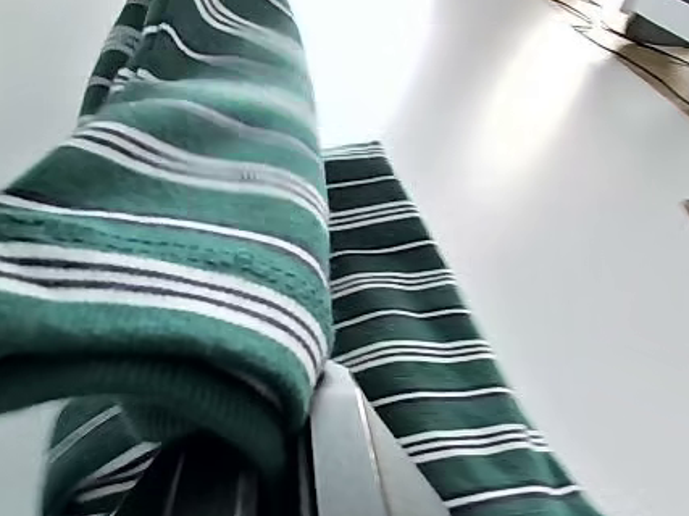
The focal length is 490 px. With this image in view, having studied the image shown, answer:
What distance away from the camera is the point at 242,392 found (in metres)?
0.06

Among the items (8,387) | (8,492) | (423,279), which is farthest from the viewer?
(423,279)

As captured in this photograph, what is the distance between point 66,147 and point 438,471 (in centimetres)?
13.0

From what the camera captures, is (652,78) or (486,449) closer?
(486,449)

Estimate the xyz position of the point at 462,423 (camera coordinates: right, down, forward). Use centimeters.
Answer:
(3.9, 5.5, 16.2)

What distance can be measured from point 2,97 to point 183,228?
251 mm

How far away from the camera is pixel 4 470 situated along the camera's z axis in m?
0.12

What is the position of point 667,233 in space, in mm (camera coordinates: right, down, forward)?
(197, -13, 334)

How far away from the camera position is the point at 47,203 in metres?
0.07

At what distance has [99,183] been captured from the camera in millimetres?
80

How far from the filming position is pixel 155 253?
0.07 metres

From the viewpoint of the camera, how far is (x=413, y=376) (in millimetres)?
170

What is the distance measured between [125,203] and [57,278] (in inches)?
0.79

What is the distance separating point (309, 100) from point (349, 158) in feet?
0.47

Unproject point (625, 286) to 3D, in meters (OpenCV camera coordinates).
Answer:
(0.145, 0.016, 0.276)

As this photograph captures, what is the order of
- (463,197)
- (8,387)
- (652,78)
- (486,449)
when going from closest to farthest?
1. (8,387)
2. (486,449)
3. (463,197)
4. (652,78)

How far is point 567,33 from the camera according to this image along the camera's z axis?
2.063 ft

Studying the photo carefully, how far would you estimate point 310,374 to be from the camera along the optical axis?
71mm

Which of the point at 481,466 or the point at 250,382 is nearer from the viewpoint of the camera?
the point at 250,382

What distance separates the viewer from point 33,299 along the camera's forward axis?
0.06 m

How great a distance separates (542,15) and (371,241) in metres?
0.55

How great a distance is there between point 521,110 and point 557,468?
1.033 ft

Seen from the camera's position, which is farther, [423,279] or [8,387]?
[423,279]
